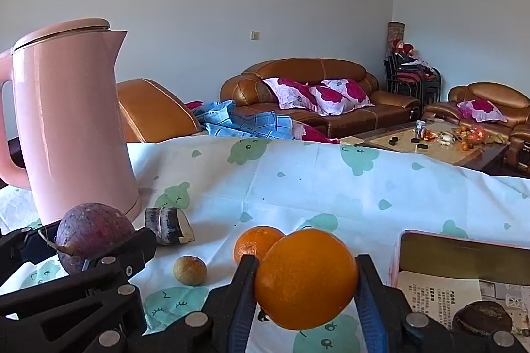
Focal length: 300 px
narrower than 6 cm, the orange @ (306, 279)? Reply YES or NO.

YES.

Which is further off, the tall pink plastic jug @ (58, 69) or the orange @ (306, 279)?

tall pink plastic jug

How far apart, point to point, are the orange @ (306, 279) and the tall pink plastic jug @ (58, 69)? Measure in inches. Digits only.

11.3

